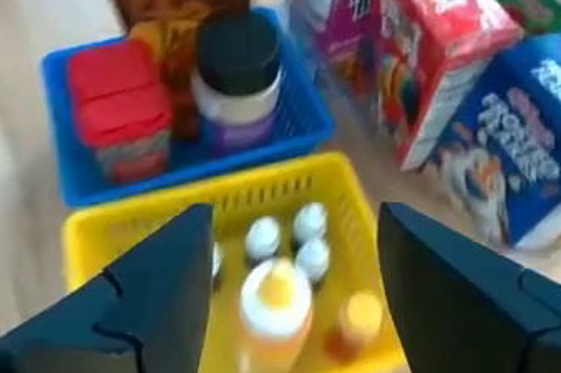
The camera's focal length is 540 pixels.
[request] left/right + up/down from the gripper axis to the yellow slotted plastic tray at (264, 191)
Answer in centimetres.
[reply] 0.6 left, 7.6 down
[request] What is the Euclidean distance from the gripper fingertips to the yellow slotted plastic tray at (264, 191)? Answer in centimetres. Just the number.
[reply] 19.1
